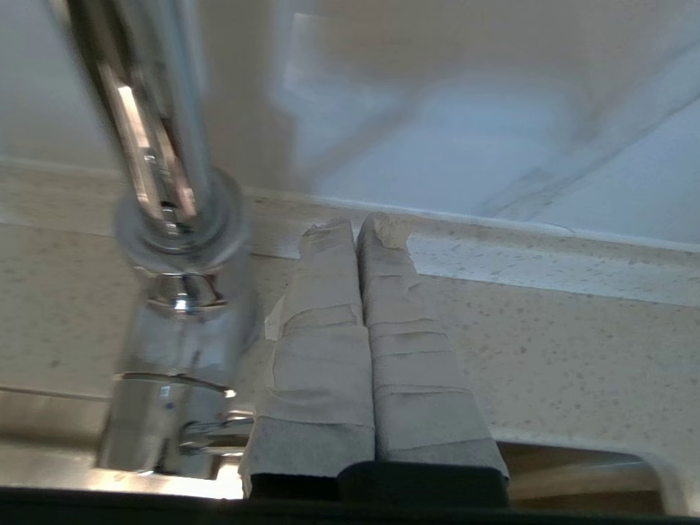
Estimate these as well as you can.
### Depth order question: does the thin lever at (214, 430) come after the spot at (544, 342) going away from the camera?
no

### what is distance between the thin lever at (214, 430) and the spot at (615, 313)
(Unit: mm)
Approximately 246 millimeters.

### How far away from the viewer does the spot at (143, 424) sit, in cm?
That's 16.5 centimeters.

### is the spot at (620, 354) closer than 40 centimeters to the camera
yes

